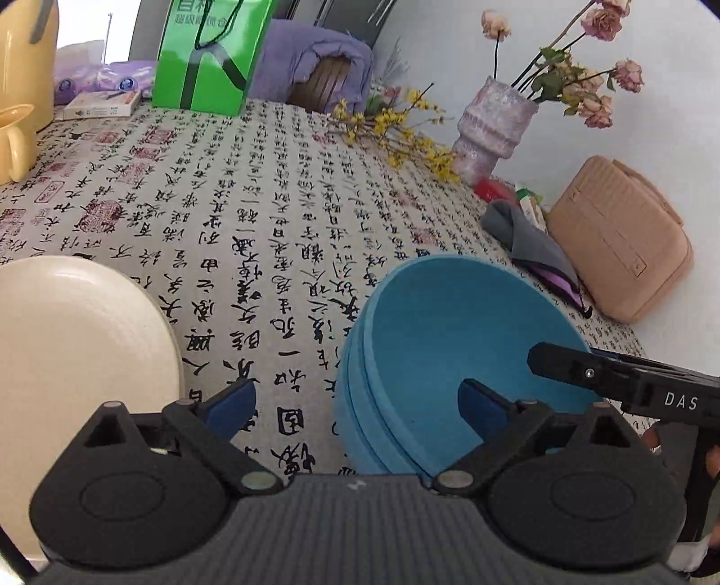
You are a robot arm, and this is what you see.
Query: Estimate how far from the lens the pink case at column 617, row 238 is.
Result: Around 0.471 m.
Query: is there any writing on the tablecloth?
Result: yes, lots of characters
Query: Is pixel column 217, row 83 at less than 0.9 m from the camera? (yes/no)
Result: yes
Query: Can you tell how far the grey cloth at column 531, row 238 is from the camera?
Result: About 0.462 m.
Query: camera to the green bag at column 207, row 54 longer than camera to the pale vase at column 490, row 126? (yes/no)
Result: no
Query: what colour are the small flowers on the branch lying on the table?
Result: they're yellow.
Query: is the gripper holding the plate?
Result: no, it isn't
